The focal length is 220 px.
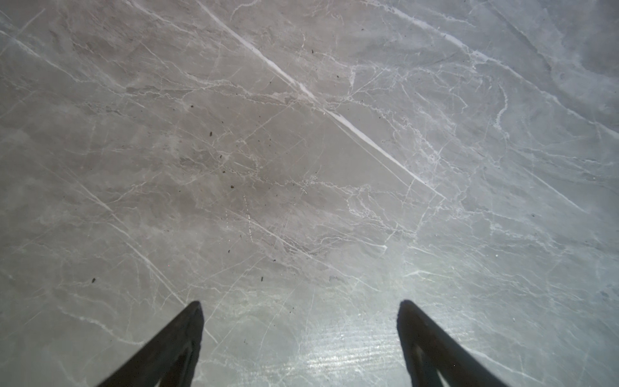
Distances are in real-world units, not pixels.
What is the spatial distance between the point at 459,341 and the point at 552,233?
0.125m

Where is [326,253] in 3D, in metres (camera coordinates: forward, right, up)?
(0.196, 0.021, -0.054)

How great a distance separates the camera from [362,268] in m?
0.194

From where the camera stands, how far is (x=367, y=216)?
0.198m

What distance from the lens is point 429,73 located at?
0.689 ft

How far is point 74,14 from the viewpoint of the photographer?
21.7cm

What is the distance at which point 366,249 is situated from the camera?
7.71 inches

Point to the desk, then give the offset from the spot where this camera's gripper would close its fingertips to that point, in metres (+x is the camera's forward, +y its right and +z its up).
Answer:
(302, 168), offset (0.108, -0.001, 0.070)

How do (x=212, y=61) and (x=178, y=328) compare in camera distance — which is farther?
(x=212, y=61)

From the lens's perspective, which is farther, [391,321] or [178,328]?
[391,321]

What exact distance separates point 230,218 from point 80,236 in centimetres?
13.9

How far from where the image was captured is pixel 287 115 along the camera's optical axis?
8.17 inches

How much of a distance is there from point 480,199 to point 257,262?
0.211 m

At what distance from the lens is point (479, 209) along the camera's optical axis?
198 millimetres

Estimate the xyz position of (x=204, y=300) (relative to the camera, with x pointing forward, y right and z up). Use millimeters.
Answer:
(193, -88, -92)

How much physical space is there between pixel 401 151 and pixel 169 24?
25.7 centimetres

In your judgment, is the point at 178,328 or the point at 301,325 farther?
the point at 301,325

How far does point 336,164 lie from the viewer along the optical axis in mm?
203
